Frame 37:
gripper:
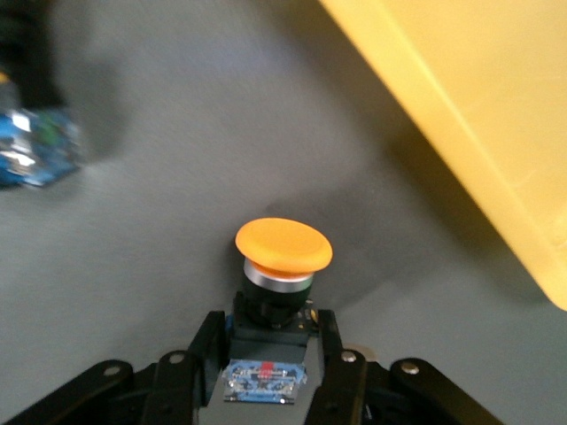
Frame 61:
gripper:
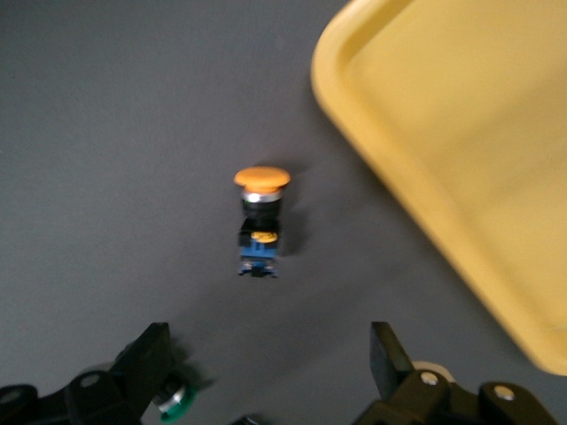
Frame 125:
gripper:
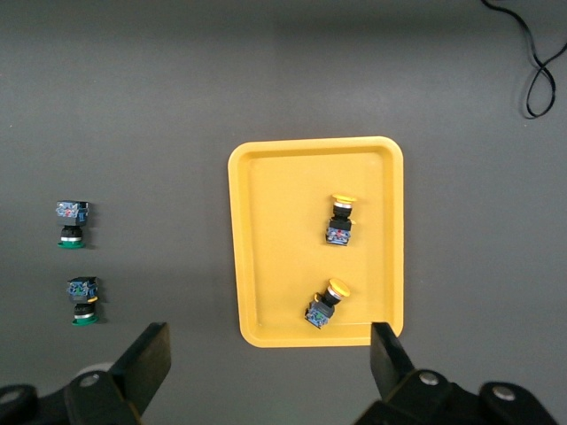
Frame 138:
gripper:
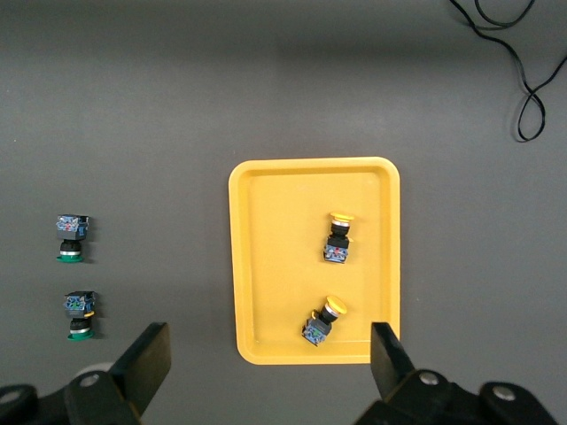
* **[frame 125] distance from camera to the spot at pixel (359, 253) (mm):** 566
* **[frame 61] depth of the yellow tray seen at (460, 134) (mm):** 247
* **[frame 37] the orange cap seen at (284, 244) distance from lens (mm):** 133
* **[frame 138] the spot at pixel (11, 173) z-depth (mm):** 578
